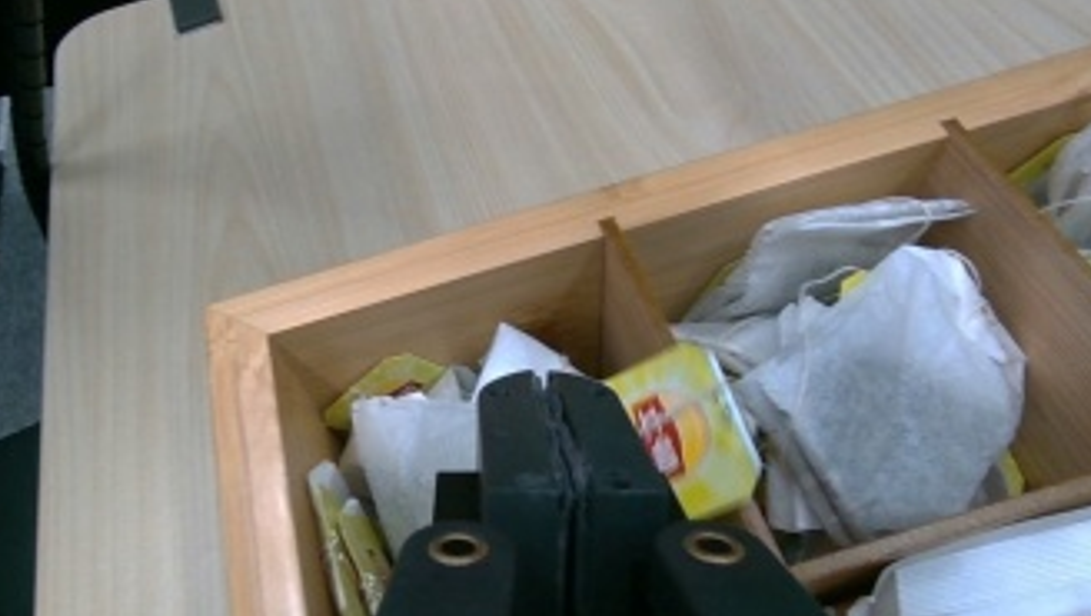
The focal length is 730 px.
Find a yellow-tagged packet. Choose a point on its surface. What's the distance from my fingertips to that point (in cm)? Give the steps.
Where the fingertips would meet: pixel (534, 424), depth ≈ 11.2 cm
Yellow-tagged packet: pixel (673, 391), depth ≈ 11.7 cm
Ahead = object depth − fingertip depth = 11.7 − 11.2 = 0.5 cm
Right of the fingertips ≈ 2.3 cm
Down from the fingertips ≈ -0.5 cm
Total distance = √(ahead² + right² + down²) = √(0.5² + 2.3² + (-0.5)²) = 2.4 cm
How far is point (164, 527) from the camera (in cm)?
20.2
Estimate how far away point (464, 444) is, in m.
0.12
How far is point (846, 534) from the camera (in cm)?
11.0
